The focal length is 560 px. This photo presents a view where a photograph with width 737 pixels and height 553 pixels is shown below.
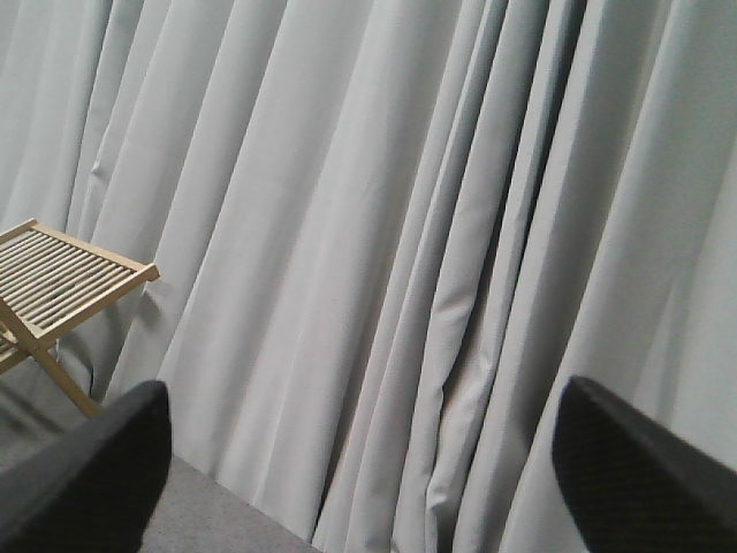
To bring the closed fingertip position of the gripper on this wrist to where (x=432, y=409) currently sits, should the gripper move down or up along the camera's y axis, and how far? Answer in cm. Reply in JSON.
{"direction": "down", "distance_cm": 13.6}

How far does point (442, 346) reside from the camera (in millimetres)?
661

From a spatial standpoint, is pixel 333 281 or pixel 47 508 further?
pixel 333 281

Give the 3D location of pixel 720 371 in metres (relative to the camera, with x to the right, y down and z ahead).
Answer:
(0.343, 0.106, 0.561)

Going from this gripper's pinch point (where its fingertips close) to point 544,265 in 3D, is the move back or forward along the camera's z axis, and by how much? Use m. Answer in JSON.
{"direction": "forward", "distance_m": 0.496}

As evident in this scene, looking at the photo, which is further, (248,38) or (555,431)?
(248,38)

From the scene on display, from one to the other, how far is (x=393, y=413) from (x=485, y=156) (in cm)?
33.0

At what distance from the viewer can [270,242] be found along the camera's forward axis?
873mm

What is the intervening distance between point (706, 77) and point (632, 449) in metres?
0.632

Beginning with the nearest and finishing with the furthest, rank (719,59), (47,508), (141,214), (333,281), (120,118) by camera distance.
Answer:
(47,508), (719,59), (333,281), (141,214), (120,118)

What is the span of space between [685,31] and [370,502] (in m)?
0.633

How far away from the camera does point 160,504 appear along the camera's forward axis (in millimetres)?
730

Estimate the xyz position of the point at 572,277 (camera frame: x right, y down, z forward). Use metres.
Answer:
(0.223, 0.015, 0.630)

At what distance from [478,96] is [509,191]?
0.135 metres

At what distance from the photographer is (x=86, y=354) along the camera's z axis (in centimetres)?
104.1

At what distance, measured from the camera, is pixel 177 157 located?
1035mm

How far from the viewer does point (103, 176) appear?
3.695 ft

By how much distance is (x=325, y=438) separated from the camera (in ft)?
2.477

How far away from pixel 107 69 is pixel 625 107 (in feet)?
3.271

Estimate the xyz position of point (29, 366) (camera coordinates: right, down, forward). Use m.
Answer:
(-0.652, 0.195, 1.081)

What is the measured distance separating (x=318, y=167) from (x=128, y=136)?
407mm

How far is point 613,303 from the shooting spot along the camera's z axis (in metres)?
0.587

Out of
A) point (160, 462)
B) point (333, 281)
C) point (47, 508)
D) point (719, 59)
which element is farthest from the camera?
point (333, 281)

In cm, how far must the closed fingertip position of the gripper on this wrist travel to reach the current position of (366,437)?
61.2

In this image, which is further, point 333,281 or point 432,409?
point 333,281

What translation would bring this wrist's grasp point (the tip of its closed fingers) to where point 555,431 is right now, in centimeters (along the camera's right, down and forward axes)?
(3.7, 0.3, 0.1)

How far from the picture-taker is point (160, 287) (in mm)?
956
